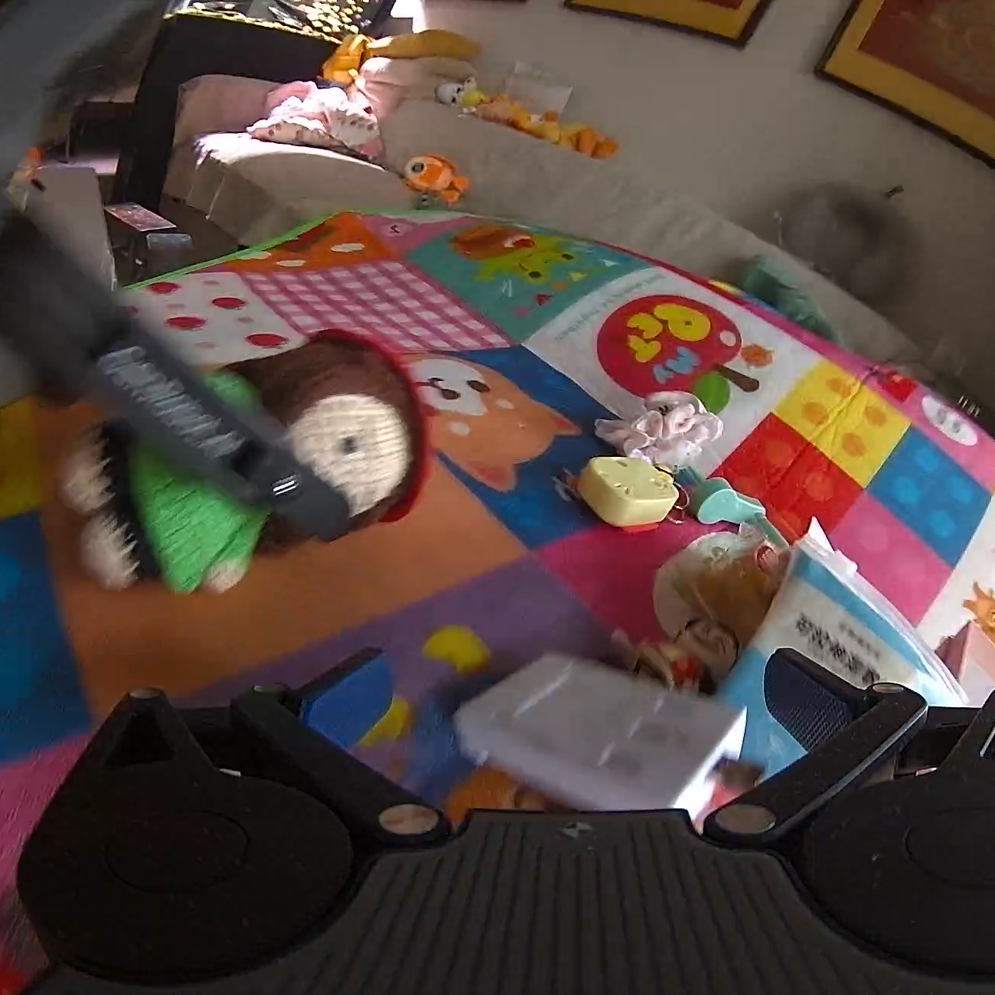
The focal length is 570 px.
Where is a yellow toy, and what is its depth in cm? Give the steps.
Pixel: (626, 492)
Edges: (584, 469), (667, 514)
Span in the image = √((667 - 584)² + (514 - 469)²) = 94 px
Physical span ≈ 5.1 cm
Depth = focal length × physical span / span in the image = 570 × 5.1 / 94 = 30.9 cm
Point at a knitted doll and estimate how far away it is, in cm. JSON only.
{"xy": [349, 409], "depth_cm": 16.7}
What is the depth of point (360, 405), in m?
0.170
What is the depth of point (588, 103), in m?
1.352
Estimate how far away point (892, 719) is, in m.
0.075
